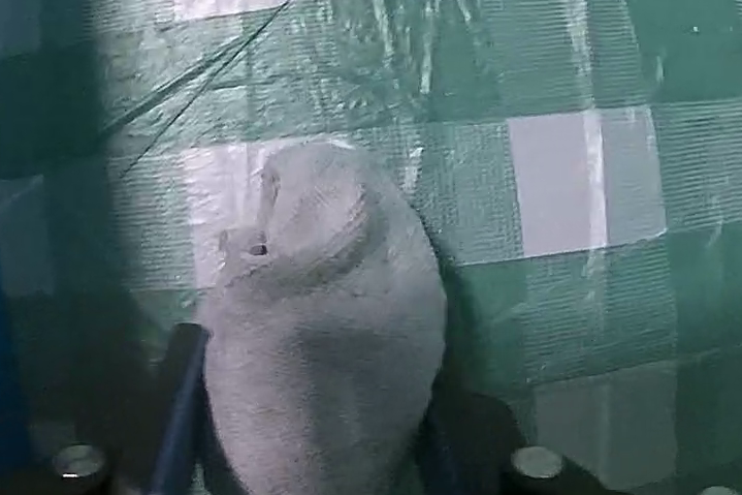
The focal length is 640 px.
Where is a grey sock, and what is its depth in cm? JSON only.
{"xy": [320, 318], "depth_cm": 9.4}
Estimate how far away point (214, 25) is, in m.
0.14
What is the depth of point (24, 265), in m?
0.14
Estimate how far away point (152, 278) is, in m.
0.14
